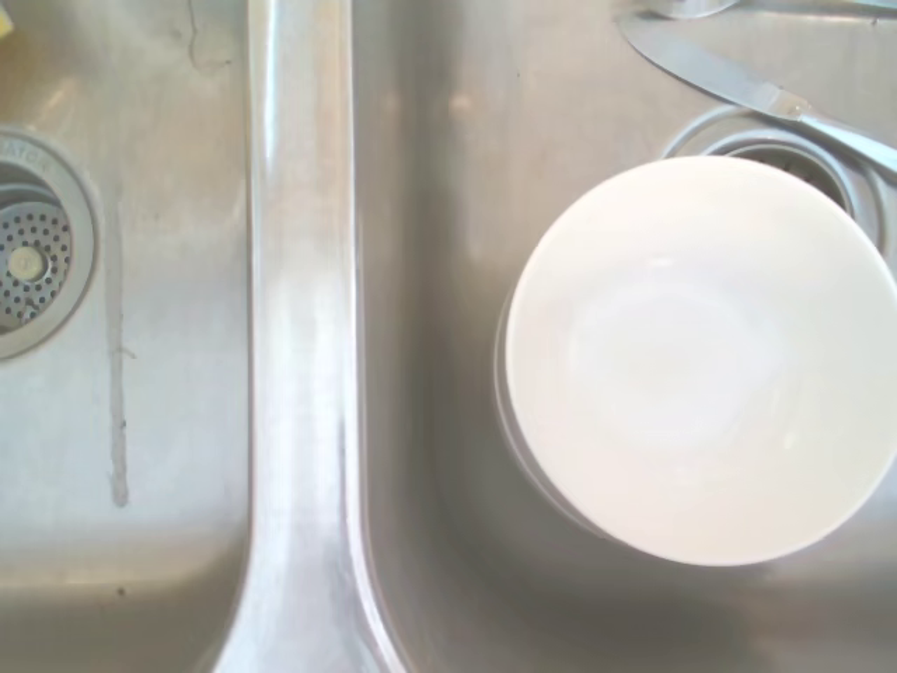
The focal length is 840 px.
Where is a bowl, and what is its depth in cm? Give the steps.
Pixel: (695, 372)
Opposite edges: (696, 157), (696, 564)
Size in pixels = 564 - 157 = 407 px
Physical size ~ 15.7 cm
Distance from the camera = focal length * physical size / size in pixels = 840 * 15.7 / 407 = 32.4 cm
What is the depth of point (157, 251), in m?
0.433
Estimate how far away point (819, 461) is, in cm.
33.1
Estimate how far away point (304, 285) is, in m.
0.226
